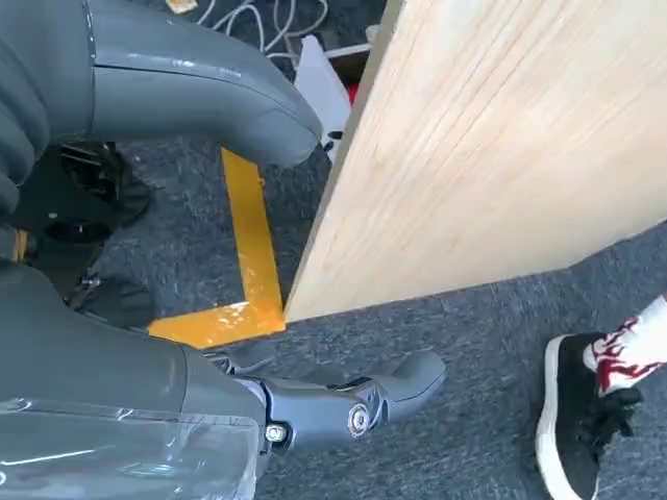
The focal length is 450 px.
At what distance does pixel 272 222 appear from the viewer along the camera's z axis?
34.35 inches

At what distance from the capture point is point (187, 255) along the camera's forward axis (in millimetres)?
813

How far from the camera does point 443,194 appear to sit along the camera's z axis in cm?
43.1

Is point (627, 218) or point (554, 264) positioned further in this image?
point (554, 264)

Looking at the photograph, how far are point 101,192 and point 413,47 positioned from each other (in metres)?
0.28

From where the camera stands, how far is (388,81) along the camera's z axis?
0.845 feet

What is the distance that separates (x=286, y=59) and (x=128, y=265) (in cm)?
57.3

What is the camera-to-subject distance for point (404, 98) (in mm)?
277

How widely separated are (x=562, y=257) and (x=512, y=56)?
67.2cm

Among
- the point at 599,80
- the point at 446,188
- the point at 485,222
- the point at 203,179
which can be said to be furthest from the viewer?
the point at 203,179

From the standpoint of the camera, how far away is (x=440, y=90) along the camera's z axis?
278mm

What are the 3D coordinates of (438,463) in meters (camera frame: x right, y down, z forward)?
(0.177, 0.362, 0.763)

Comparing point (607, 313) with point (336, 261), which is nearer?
point (336, 261)

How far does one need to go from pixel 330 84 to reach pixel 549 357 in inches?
25.81

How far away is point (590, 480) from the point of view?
0.74 m

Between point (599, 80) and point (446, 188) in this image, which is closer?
point (599, 80)

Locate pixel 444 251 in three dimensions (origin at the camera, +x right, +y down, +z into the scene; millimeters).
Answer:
(150, 2, 616)

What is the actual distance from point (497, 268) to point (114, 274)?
26.47 inches

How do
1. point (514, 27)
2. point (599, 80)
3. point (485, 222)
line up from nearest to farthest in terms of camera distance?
point (514, 27) < point (599, 80) < point (485, 222)

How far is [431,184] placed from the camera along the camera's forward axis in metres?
0.41

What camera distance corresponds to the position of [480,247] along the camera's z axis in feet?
2.12

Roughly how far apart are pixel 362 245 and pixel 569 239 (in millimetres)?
404

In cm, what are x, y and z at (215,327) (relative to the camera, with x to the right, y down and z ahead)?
(-20.5, 13.5, 77.6)
